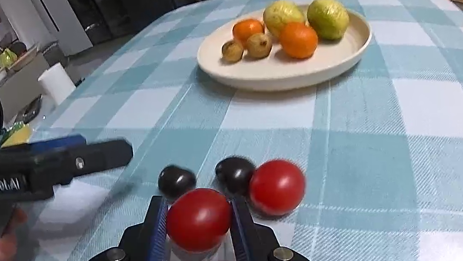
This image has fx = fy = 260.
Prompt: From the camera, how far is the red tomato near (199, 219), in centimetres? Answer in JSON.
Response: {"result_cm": 10.9}

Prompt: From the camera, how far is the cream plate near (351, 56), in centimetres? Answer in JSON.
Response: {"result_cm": 18.0}

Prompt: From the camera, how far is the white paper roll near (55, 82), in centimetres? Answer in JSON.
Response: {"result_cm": 57.7}

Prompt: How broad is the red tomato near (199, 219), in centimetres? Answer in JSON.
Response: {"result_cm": 2.7}

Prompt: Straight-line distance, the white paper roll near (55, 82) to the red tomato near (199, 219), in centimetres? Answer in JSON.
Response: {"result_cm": 61.6}

